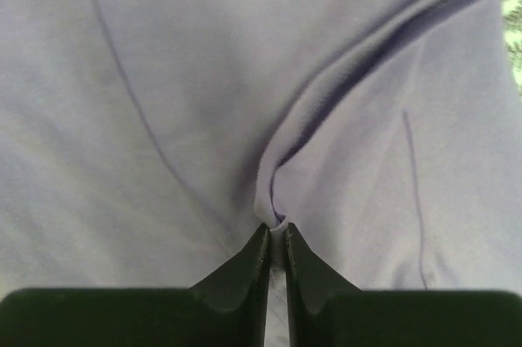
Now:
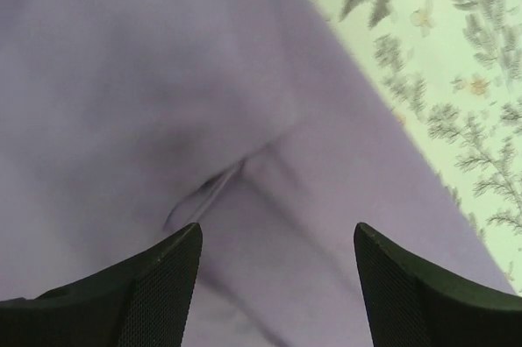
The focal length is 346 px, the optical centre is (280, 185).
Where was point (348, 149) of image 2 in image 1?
hidden
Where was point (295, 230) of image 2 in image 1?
out of view
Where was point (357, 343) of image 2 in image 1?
out of view
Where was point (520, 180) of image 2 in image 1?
out of view
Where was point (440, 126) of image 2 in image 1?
out of view
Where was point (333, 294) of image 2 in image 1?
out of view
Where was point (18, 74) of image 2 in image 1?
[262, 194]
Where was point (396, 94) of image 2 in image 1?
out of view
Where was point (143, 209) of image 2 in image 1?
hidden
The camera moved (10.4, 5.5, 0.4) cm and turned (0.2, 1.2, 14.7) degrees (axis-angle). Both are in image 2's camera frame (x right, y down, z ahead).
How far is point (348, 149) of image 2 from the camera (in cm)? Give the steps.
In image 1: hidden, so can't triangulate
Depth by eye ≈ 20.3 cm
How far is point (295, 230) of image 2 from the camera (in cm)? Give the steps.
In image 1: out of view, so can't triangulate
Depth by eye ≈ 20.6 cm
